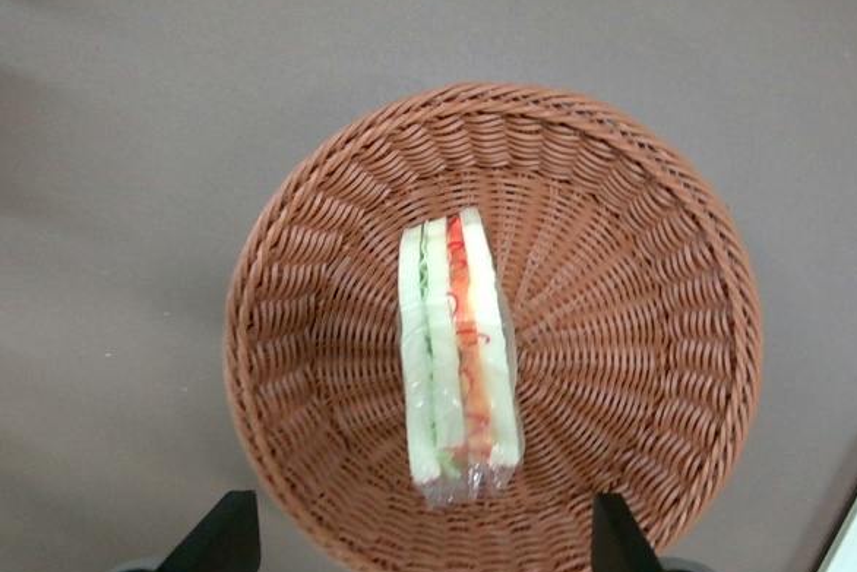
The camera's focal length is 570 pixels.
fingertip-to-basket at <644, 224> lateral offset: Right 11.3 cm.
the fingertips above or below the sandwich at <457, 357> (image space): Below.
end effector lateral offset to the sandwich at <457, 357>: Right 0.6 cm.
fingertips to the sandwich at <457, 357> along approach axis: 10.2 cm.
